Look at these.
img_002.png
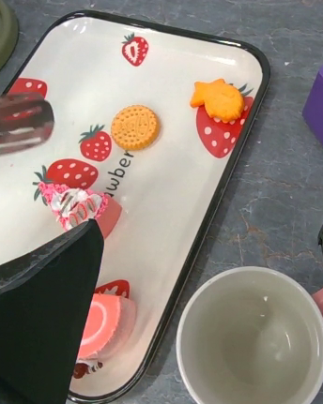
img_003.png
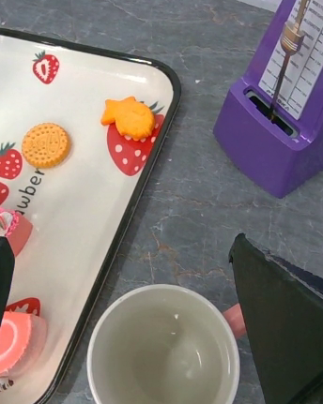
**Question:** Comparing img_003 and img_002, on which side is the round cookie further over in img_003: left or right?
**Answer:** left

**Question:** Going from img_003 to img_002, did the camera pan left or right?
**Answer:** left

